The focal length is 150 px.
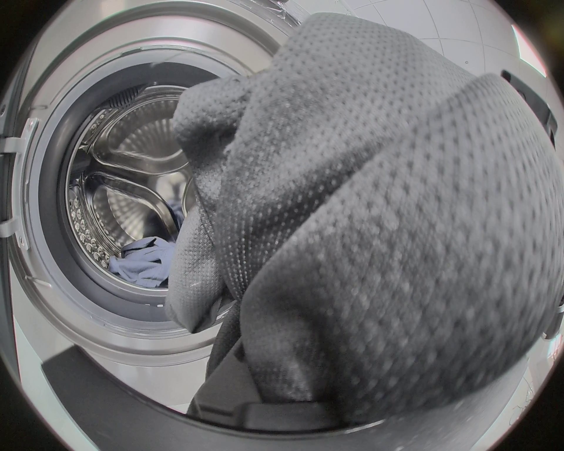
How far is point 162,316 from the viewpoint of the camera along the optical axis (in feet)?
0.51

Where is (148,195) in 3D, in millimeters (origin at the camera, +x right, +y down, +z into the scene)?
(-329, -73, 297)

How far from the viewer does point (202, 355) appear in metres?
0.18

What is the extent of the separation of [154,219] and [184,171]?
15.2 centimetres

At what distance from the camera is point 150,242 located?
0.831 feet

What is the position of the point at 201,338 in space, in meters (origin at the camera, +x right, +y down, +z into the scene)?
(-0.124, 0.175, 0.185)

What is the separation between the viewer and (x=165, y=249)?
22.1cm

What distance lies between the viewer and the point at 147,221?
1.071ft

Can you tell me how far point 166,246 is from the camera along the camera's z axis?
0.25 m

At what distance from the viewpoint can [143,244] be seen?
0.25m

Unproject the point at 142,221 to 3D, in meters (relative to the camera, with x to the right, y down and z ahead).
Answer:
(-0.371, -0.009, 0.319)

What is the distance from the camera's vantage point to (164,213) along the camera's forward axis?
328mm

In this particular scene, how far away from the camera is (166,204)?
0.33 metres

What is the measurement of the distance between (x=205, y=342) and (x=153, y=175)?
373 millimetres
